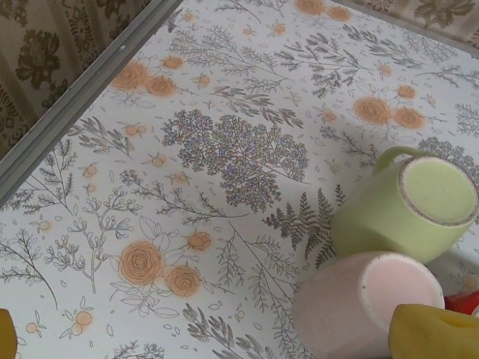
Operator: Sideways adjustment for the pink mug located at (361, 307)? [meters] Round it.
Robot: It comes to 0.10 m to the right.
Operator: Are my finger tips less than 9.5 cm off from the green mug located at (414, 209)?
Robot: no
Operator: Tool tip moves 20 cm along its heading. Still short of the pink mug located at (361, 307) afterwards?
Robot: no
